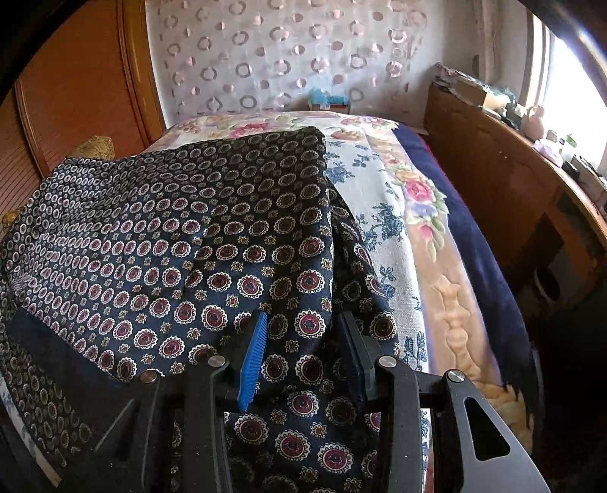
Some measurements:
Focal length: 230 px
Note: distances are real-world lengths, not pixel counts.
| direct distance the spot at pixel (x=171, y=114)–the spot at pixel (x=207, y=75) | 0.54 m. |
| the spot at pixel (x=207, y=75)/the spot at pixel (x=284, y=380) closer to camera | The spot at pixel (x=284, y=380). |
| more remote of the spot at pixel (x=476, y=199) and the spot at pixel (x=171, y=114) | The spot at pixel (x=171, y=114). |
| the spot at pixel (x=301, y=415) depth estimate | 0.09 m. |
| the spot at pixel (x=165, y=93) depth from viewpoint | 1.52 m. |
